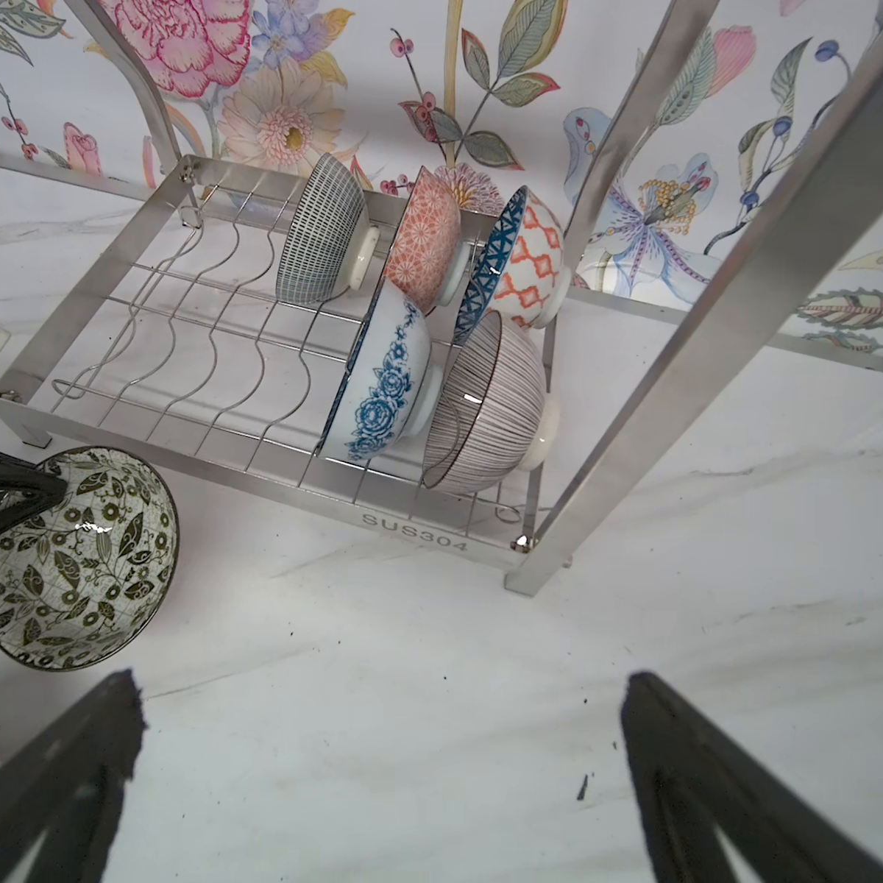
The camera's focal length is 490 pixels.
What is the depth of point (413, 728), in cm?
29.3
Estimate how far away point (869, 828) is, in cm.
27.0
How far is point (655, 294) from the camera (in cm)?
50.1
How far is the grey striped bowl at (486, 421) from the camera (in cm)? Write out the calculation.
True span ~ 6.1 cm
Opposite edges: (440, 392), (539, 424)
Span in pixels = sqrt((539 - 440)**2 + (424 - 392)**2) = 104 px
Distance = focal length * true span / span in pixels = 490 * 6.1 / 104 = 28.7 cm
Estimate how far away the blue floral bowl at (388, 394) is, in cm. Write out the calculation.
True span ~ 9.2 cm
Opposite edges: (364, 461), (417, 308)
Span in pixels = sqrt((417 - 364)**2 + (461 - 308)**2) = 162 px
Distance = focal length * true span / span in pixels = 490 * 9.2 / 162 = 27.8 cm
